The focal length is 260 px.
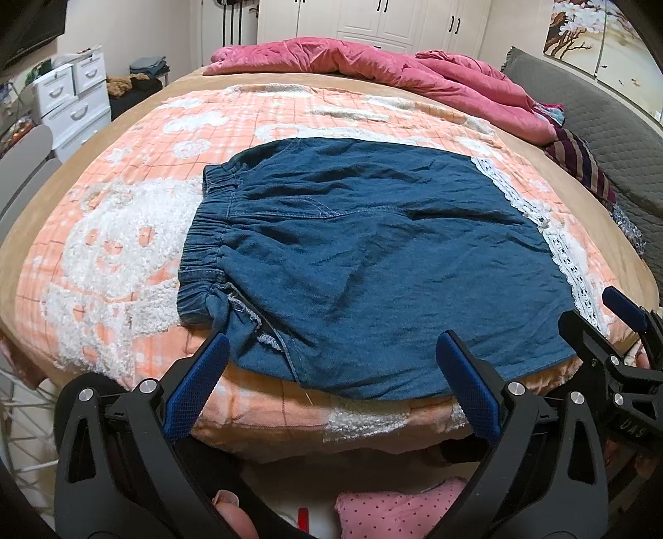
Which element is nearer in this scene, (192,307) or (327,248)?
(192,307)

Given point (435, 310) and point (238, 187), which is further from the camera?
point (238, 187)

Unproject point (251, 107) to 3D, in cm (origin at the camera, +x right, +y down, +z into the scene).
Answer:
(-17.3, -34.1, 46.0)

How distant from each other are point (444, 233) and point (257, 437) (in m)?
0.267

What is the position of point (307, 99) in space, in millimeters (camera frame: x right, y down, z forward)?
(-57, -404, 530)

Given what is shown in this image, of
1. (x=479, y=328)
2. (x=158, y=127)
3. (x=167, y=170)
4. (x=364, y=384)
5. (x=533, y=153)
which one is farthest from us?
(x=533, y=153)

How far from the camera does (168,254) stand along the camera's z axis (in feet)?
0.668

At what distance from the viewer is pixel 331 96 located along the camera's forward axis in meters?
0.566

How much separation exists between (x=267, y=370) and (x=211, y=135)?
392mm

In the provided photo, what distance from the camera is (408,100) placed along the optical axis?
0.583 m

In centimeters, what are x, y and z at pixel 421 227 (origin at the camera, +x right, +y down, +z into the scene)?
(9.3, -3.8, 25.0)

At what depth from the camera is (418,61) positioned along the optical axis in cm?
100.3

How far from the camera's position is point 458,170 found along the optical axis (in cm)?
38.1

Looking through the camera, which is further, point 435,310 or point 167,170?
point 167,170

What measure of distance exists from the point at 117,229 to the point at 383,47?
2.818 m

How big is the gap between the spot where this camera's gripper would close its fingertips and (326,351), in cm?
3.1

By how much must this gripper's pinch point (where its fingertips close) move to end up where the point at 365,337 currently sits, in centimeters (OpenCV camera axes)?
(2.5, 1.7, 4.4)

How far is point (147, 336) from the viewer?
0.160 metres

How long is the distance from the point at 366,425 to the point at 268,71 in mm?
1144

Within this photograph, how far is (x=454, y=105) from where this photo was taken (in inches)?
31.26

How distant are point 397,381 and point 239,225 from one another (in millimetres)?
178

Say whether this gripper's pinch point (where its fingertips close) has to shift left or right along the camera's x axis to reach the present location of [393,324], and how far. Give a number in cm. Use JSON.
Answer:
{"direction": "right", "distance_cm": 4.8}

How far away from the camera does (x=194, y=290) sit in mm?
167

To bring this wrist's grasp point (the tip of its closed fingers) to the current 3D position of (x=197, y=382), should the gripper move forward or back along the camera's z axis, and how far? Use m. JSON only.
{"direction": "back", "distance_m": 0.055}

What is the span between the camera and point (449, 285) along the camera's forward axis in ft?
0.712

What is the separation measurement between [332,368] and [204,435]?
12.5cm

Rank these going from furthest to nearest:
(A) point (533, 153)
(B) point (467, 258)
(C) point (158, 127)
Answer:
(A) point (533, 153)
(C) point (158, 127)
(B) point (467, 258)
